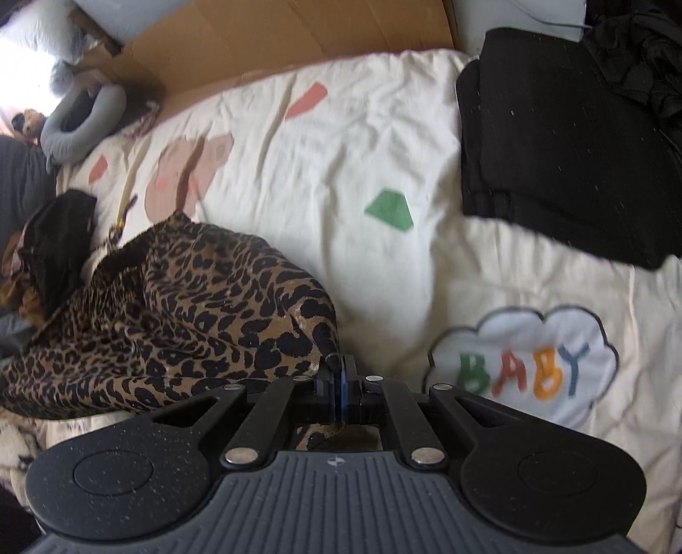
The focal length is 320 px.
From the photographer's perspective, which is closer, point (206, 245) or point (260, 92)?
point (206, 245)

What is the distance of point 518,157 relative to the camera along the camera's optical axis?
0.24 metres

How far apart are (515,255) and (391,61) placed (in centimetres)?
32.0

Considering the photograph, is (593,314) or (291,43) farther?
(291,43)

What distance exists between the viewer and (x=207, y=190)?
426 millimetres

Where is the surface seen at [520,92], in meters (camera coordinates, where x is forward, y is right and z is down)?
(0.250, 0.195, -0.215)

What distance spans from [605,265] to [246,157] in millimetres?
462

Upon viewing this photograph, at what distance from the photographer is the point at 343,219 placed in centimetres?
32.6

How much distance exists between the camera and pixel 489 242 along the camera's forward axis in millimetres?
266

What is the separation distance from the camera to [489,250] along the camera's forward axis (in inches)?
10.39

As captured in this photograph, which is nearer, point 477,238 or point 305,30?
point 477,238

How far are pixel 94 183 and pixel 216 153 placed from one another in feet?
1.33

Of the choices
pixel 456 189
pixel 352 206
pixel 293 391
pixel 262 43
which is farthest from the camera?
pixel 262 43

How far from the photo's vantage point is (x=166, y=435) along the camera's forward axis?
0.198 feet

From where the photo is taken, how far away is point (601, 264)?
21.5 cm

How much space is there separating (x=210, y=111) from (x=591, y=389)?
0.70m

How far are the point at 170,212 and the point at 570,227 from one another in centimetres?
52.8

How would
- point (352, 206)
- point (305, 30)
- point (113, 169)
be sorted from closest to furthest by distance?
point (352, 206)
point (305, 30)
point (113, 169)

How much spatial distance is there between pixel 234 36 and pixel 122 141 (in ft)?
1.24

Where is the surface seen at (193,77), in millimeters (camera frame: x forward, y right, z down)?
(578, -356, -518)

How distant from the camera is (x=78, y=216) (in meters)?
0.50

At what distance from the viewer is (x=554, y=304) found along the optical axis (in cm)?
22.7

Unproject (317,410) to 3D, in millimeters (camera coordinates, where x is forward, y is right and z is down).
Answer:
(91, -7, 37)
